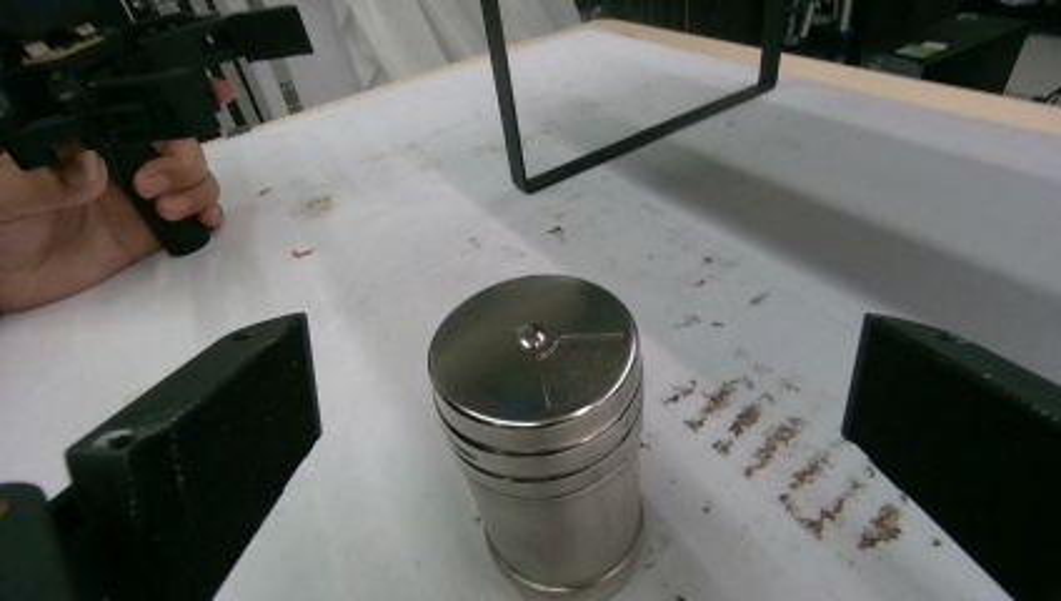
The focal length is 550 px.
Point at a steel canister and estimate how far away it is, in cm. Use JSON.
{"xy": [539, 426], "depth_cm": 8.9}
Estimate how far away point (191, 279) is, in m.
0.288
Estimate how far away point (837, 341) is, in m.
0.196
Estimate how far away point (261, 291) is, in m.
0.269
